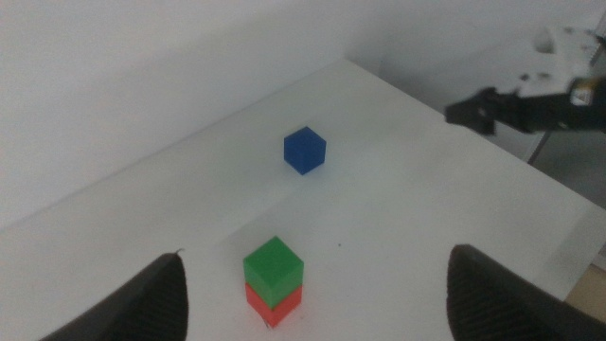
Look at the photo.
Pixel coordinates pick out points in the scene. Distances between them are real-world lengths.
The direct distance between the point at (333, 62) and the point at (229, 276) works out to 561 millimeters.
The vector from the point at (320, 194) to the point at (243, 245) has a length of 150 millimeters.
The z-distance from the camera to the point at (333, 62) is 962 millimeters.
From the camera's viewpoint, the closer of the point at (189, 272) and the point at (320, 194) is the point at (189, 272).
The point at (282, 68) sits 882 millimeters from the camera.
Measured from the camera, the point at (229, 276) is 596 millimeters away.
